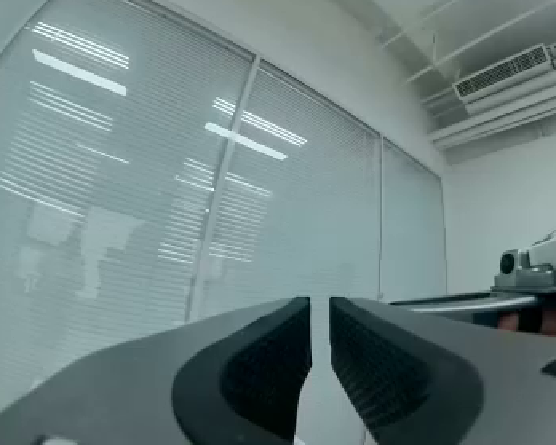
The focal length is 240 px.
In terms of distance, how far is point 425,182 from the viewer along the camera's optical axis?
73.62 inches

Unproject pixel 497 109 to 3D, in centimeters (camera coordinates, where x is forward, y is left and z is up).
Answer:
(139.2, -185.3, 91.0)

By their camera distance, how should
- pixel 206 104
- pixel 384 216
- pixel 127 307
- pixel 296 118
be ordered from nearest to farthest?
pixel 127 307
pixel 206 104
pixel 296 118
pixel 384 216

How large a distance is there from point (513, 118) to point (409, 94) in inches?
39.58

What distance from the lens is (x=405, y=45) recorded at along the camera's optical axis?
1.728 meters

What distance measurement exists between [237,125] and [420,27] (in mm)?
1891

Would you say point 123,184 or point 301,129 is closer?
point 123,184

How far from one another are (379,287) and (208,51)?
5.373 ft

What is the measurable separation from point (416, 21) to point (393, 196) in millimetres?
1547

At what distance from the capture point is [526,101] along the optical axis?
3.809ft

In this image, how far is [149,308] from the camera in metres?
0.835

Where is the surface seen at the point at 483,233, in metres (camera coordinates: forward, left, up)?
(1.717, -1.812, -0.166)

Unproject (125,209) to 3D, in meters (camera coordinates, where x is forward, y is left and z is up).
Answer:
(0.819, 0.552, 0.032)

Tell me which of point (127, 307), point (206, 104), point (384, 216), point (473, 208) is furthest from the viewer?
point (473, 208)

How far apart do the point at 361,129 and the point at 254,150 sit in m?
0.854

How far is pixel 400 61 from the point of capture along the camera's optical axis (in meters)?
1.920

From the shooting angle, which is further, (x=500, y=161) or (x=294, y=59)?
(x=500, y=161)

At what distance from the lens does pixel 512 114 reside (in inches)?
52.06

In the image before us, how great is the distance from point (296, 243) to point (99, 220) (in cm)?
81.2

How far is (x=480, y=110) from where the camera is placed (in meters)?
1.555

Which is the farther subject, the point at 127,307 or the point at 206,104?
the point at 206,104

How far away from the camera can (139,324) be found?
0.811 metres

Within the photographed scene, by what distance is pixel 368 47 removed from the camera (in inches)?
66.16
